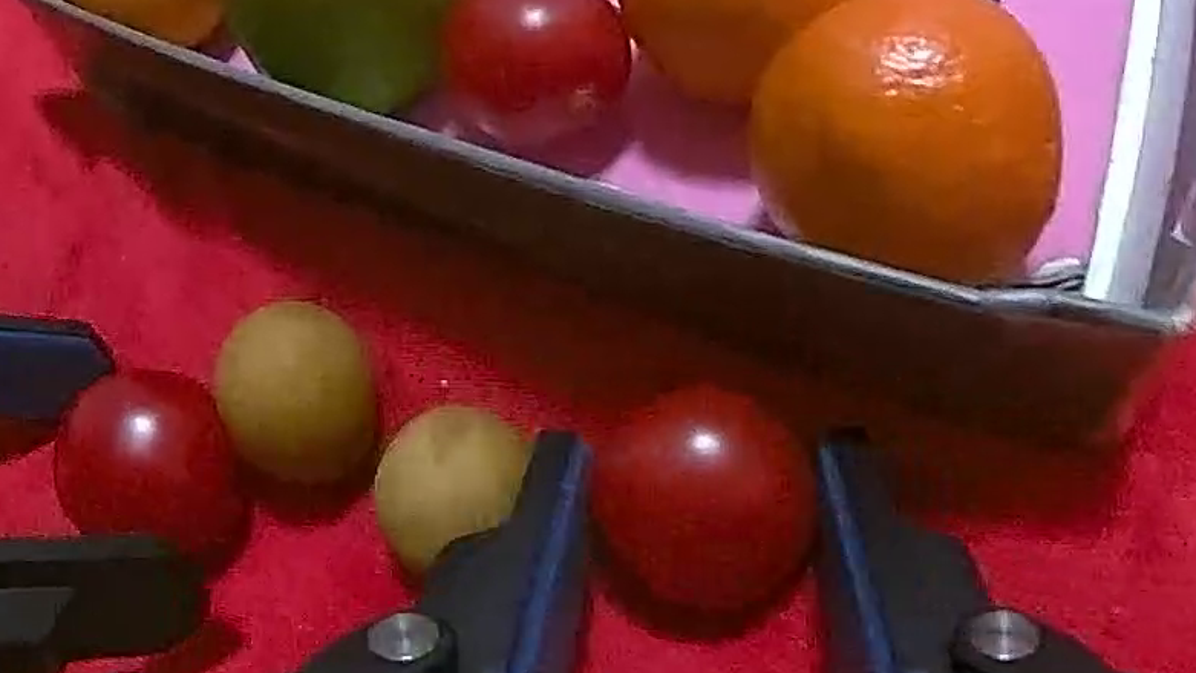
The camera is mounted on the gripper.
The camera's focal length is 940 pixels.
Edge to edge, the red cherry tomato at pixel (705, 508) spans 2.8 cm.
